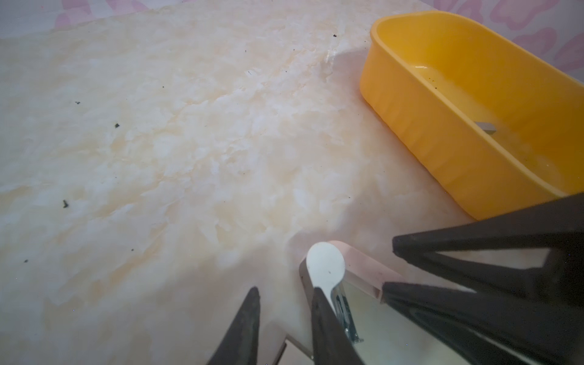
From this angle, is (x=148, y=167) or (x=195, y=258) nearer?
(x=195, y=258)

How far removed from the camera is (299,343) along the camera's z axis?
0.13 metres

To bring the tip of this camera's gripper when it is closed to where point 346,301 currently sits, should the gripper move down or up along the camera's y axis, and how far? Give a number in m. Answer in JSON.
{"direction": "down", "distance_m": 0.025}

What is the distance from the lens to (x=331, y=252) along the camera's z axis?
136 millimetres

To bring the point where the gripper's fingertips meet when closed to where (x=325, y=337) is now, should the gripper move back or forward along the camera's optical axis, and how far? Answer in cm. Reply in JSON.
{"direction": "back", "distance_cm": 2.9}

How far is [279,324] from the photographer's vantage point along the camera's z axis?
0.446ft

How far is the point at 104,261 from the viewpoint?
145 millimetres

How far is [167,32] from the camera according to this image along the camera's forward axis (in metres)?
0.30

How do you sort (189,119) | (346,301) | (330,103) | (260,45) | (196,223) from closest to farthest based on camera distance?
(346,301) < (196,223) < (189,119) < (330,103) < (260,45)

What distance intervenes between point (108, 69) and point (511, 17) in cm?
70.8

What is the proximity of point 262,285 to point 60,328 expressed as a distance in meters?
0.12

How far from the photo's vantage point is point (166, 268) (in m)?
0.15

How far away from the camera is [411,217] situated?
184 millimetres

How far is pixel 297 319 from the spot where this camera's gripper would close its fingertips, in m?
0.06

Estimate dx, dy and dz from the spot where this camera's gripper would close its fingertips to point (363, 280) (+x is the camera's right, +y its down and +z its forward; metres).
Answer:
(0.053, 0.009, 0.039)

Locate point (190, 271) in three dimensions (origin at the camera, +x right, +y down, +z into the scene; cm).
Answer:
(-6.7, 6.0, 14.7)

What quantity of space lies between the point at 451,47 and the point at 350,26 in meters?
0.16

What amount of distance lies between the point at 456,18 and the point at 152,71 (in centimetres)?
38.0

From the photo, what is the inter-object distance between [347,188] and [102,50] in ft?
1.13

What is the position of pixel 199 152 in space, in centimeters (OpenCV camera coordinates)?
(-8.2, -2.7, 19.8)

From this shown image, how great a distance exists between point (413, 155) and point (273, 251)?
179mm

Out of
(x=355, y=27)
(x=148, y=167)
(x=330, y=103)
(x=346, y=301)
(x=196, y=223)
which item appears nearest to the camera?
(x=346, y=301)

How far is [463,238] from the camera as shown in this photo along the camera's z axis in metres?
0.09

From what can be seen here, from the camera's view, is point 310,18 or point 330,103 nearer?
point 330,103

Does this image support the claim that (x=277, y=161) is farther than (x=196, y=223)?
Yes

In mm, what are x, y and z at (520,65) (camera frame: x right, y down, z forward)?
(261, -121, 225)

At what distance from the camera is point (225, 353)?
0.197 ft
